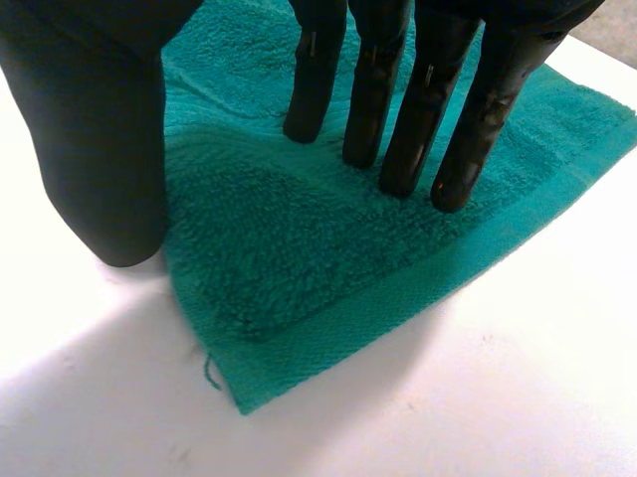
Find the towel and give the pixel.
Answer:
(299, 268)

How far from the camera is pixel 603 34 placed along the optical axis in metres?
0.55
